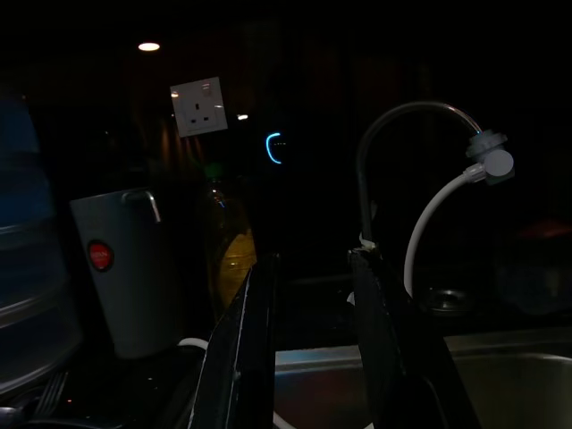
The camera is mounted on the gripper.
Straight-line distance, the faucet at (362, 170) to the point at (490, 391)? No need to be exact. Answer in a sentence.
Going straight from the faucet at (362, 170) to the point at (490, 391) covers 0.33 m.
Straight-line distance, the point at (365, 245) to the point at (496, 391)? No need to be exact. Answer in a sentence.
Going straight from the point at (365, 245) to the point at (496, 391) covers 0.24 m.
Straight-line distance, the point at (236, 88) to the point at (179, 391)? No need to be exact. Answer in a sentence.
Going straight from the point at (236, 88) to the point at (179, 391) covers 0.43 m.
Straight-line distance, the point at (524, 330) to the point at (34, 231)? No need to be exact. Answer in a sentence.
Going straight from the point at (524, 330) to the point at (34, 231) covers 0.68 m.
